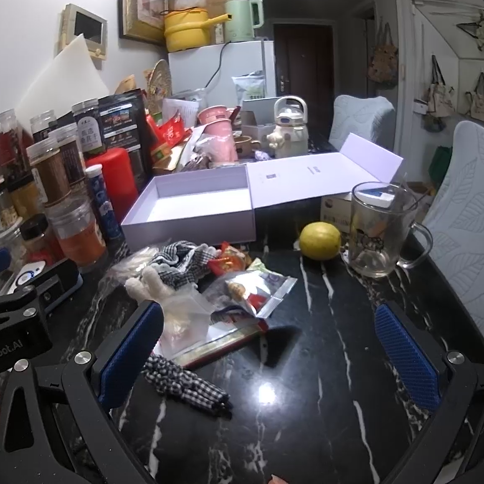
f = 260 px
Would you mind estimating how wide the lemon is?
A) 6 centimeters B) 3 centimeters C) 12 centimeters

A) 6 centimeters

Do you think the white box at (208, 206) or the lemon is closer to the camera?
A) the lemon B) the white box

A) the lemon

